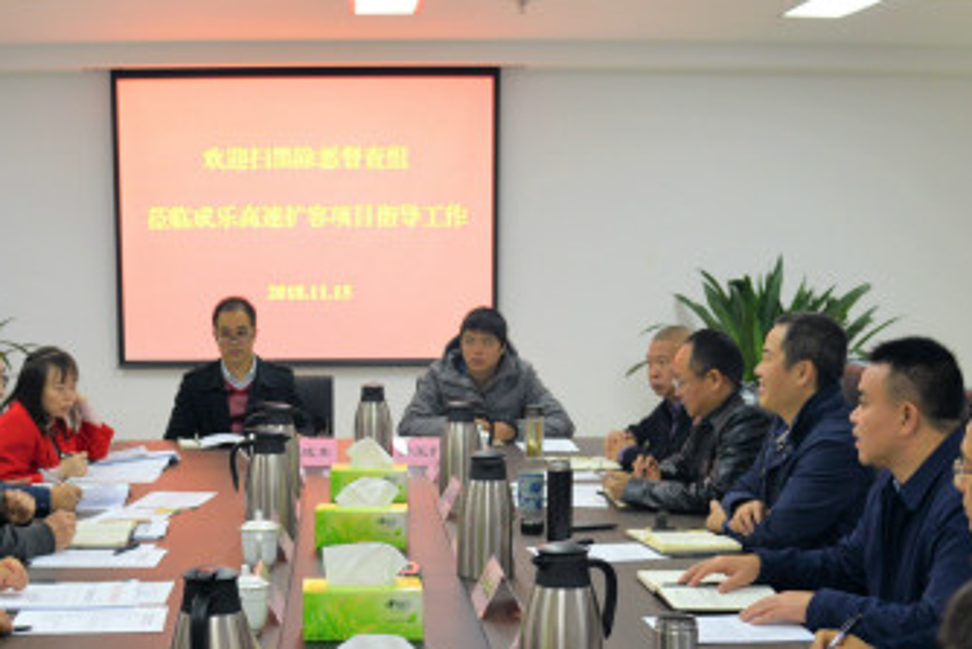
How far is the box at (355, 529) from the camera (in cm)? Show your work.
Edge pixels: (314, 526), (406, 527)
Actual size ≈ 23.7 cm
Apparent size = √((406 − 314)² + (527 − 526)²) = 92 px
Focal length ≈ 1460 px
Distance from the camera = focal length × actual size ÷ apparent size = 1460 × 23.7 ÷ 92 = 376.1 cm
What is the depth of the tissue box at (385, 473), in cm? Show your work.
Edge pixels: (328, 479), (407, 477)
Actual size ≈ 24.0 cm
Apparent size = √((407 − 328)² + (479 − 477)²) = 79 px
Distance from the camera = focal length × actual size ÷ apparent size = 1460 × 24.0 ÷ 79 = 443.5 cm
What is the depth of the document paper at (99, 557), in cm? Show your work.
Edge pixels: (32, 562), (167, 554)
Actual size ≈ 33.4 cm
Apparent size = √((167 − 32)² + (562 − 554)²) = 135 px
Distance from the camera = focal length × actual size ÷ apparent size = 1460 × 33.4 ÷ 135 = 361.2 cm
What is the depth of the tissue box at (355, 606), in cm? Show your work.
Edge pixels: (301, 610), (424, 610)
Actual size ≈ 24.0 cm
Apparent size = 424 − 301 = 123 px
Distance from the camera = focal length × actual size ÷ apparent size = 1460 × 24.0 ÷ 123 = 284.9 cm
